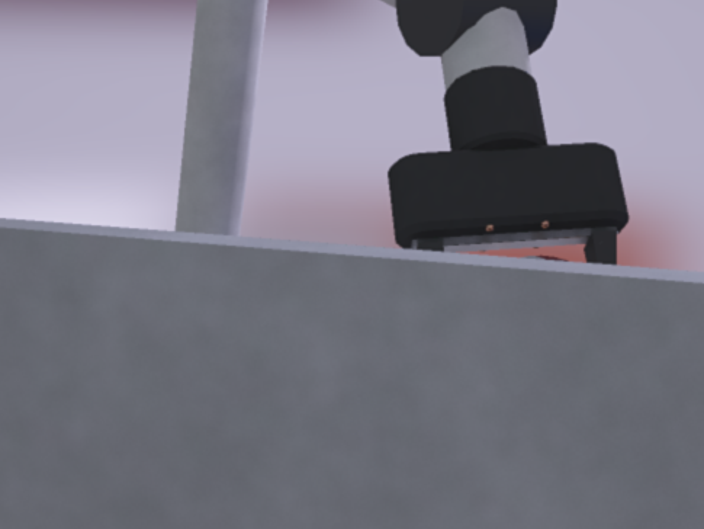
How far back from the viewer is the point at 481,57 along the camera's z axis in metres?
0.73

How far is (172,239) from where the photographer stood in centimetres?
44.4

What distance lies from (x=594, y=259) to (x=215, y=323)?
32.8 cm

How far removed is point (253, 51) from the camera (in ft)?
3.12

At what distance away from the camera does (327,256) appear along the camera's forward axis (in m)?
0.42

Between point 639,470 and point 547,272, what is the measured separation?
7.6 centimetres

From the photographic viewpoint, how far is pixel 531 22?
76.8cm

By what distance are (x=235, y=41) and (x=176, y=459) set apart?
54.6 centimetres

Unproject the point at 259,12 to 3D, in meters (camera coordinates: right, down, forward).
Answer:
(-0.076, -0.206, 0.940)

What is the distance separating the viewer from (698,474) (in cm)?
39.7

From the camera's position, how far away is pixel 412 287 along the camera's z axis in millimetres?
415

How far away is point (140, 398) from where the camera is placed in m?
0.46

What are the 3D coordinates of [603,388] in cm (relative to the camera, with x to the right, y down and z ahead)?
(8.7, 4.3, 40.1)

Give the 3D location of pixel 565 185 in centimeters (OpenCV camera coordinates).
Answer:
(13.0, -4.8, 70.3)

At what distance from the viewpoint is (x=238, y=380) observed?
1.450 feet
